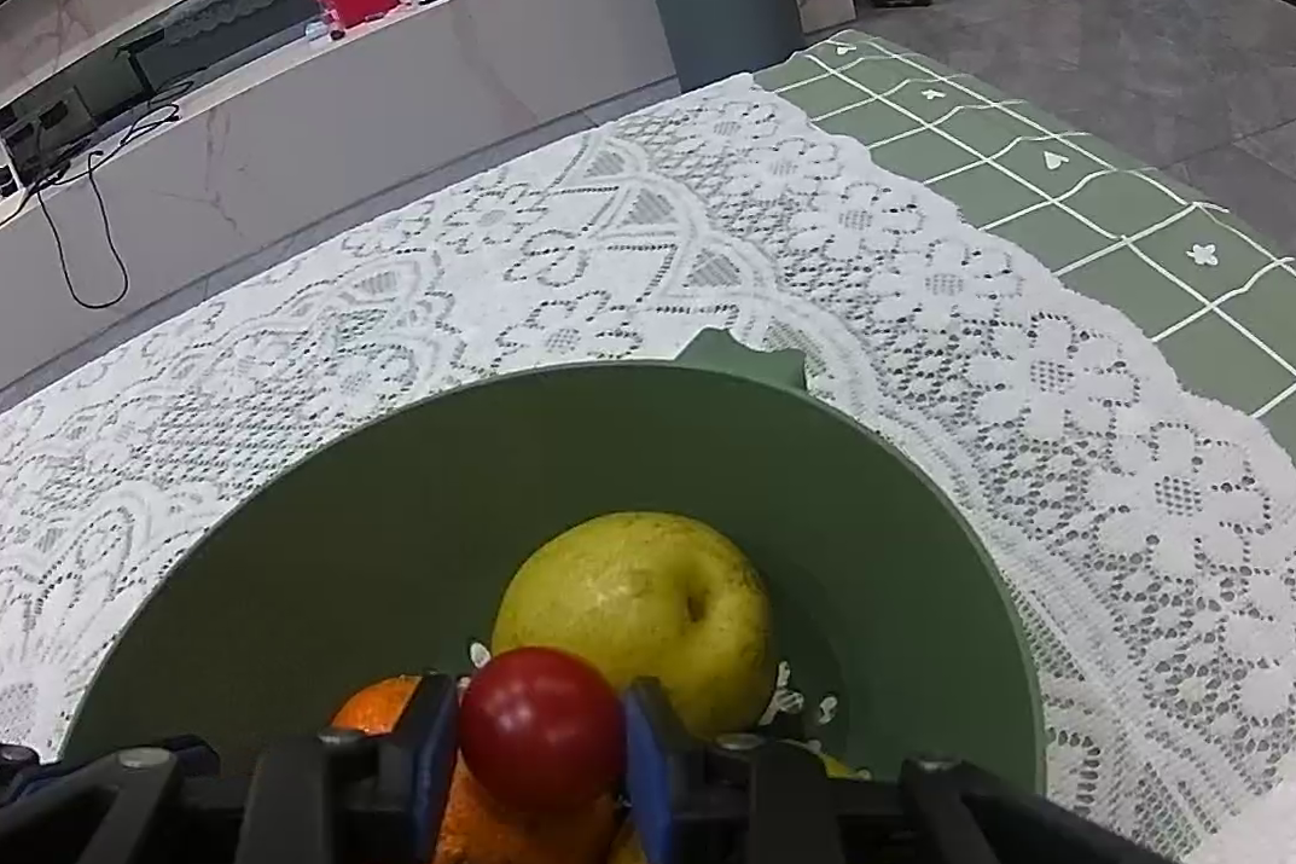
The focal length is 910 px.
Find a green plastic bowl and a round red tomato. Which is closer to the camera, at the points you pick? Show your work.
Green plastic bowl: at (364, 519), depth ≈ 22.8 cm
Round red tomato: at (541, 726), depth ≈ 13.3 cm
Depths: 13.3 < 22.8
Closer: round red tomato
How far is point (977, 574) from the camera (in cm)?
14.2
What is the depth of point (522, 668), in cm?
13.9
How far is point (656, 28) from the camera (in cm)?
155.5
